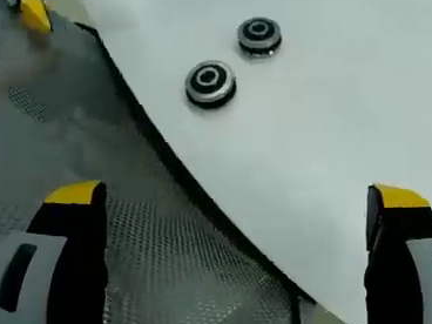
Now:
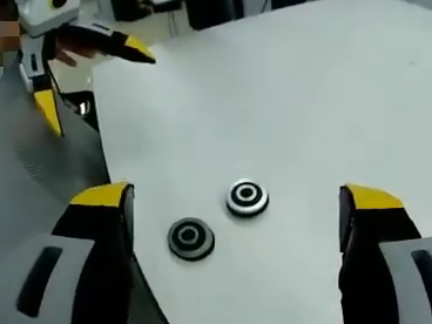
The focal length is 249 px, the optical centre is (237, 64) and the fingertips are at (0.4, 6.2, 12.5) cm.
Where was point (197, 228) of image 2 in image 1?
[217, 68]
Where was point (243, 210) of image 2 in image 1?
[258, 46]
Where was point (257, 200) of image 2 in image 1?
[271, 34]
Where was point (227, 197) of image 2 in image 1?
[238, 37]
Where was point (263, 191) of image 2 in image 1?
[275, 29]
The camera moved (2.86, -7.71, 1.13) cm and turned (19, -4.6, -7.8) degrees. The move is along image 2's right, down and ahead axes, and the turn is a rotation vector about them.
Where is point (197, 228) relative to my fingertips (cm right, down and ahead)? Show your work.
Same point in image 1: (217, 68)
Lens distortion: too large to triangulate
Depth by eye ≈ 18.9 cm
Right of the camera ≈ -3.6 cm
Down from the camera ≈ 14.8 cm
From the fingertips = (right, down, depth) - fingertips = (-3.6, 14.8, 18.9) - (0.4, 6.2, 12.5) = (-4.0, 8.6, 6.4) cm
If I closed now, would that point be between the fingertips? no
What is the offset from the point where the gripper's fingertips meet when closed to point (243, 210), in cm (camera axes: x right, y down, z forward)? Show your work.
Same point in image 1: (258, 46)
Lens distortion: too large to triangulate
Depth by eye ≈ 20.7 cm
Right of the camera ≈ 0.6 cm
Down from the camera ≈ 13.8 cm
From the fingertips = (right, down, depth) - fingertips = (0.6, 13.8, 20.7) - (0.4, 6.2, 12.5) = (0.2, 7.6, 8.2) cm
If I closed now, would that point be between the fingertips? no
